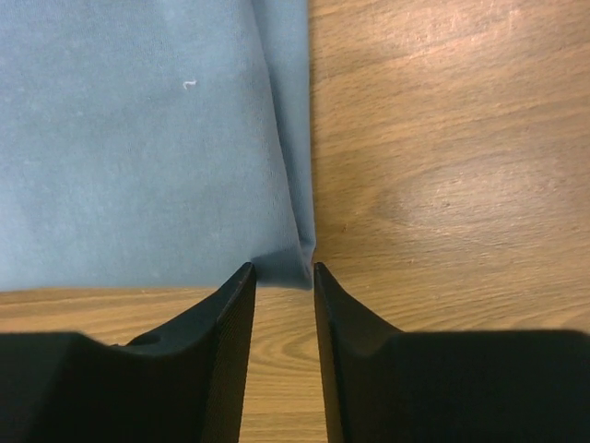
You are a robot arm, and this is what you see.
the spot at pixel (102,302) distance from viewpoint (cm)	19
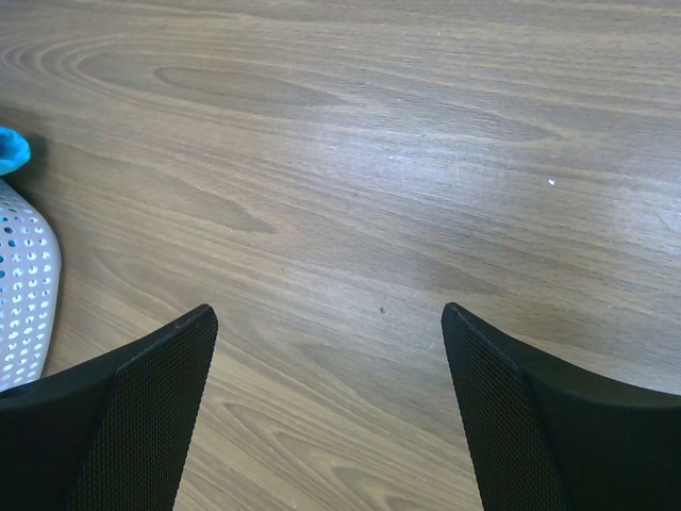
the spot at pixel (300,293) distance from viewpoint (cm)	25
